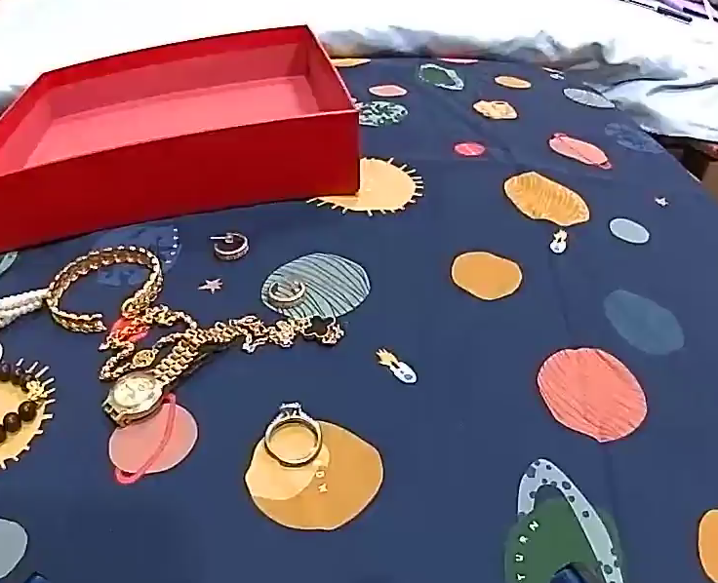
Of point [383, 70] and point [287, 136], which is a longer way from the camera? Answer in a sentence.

Point [383, 70] is further.

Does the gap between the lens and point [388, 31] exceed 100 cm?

No

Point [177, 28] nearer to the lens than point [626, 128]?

No

